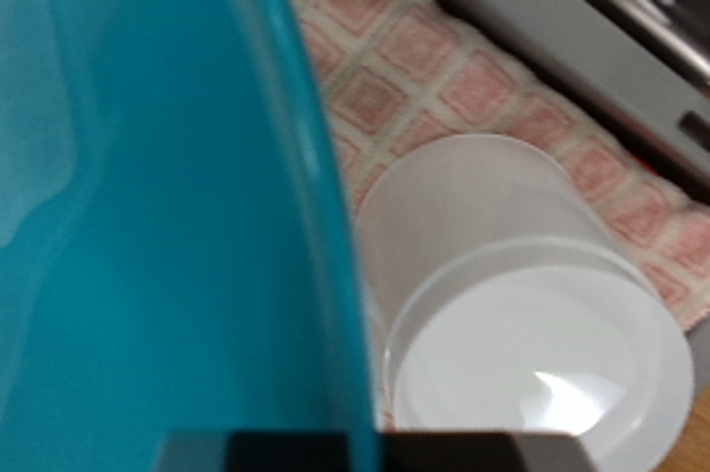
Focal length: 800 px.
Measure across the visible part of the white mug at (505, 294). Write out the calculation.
True span ≈ 8.4 cm
Endpoints: (366, 262), (682, 336)
Span in pixels = √((682 - 366)² + (336 - 262)²) = 325 px
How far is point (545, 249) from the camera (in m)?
0.172
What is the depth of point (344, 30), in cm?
22.8
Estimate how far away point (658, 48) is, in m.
0.216
